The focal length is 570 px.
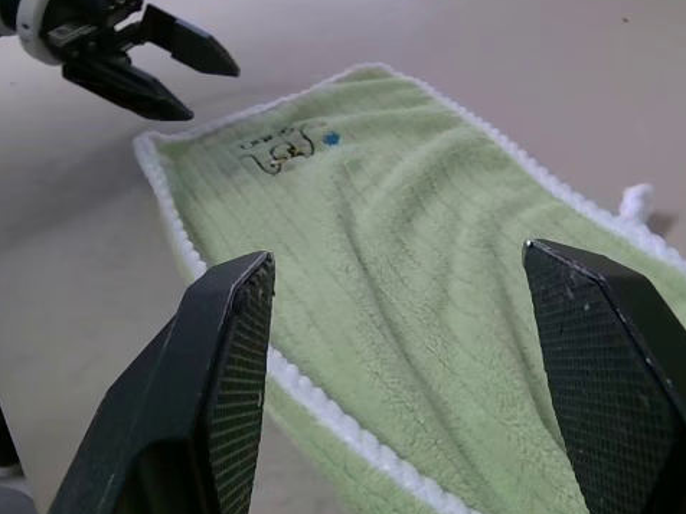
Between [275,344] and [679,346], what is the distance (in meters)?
0.21

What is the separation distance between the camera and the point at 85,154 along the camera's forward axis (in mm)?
417

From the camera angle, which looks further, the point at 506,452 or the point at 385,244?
the point at 385,244

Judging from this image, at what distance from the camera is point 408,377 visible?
9.15 inches

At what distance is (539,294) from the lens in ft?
0.32

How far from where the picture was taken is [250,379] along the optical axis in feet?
0.26

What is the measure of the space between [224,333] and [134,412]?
0.01m

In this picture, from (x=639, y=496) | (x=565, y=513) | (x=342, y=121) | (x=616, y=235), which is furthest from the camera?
(x=342, y=121)

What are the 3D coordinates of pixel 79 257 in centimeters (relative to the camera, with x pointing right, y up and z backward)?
(-15.5, 0.0, -33.5)

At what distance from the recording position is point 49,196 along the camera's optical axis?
0.39 m

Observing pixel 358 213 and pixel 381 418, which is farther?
pixel 358 213

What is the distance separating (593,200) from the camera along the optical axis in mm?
295

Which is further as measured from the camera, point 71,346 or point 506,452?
point 71,346

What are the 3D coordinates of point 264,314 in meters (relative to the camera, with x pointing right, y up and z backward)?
(-0.013, -0.009, -0.093)

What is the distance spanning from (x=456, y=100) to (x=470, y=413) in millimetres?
247

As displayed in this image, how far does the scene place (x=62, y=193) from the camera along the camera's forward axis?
387 millimetres

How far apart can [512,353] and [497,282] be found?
4.0 centimetres

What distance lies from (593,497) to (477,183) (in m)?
0.26

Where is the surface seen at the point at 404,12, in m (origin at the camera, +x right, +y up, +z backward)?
(0.058, 0.230, -0.520)

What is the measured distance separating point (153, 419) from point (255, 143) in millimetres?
344

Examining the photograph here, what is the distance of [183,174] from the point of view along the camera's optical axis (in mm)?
376

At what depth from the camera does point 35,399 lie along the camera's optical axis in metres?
0.27

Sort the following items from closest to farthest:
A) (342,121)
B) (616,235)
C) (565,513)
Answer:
(565,513), (616,235), (342,121)
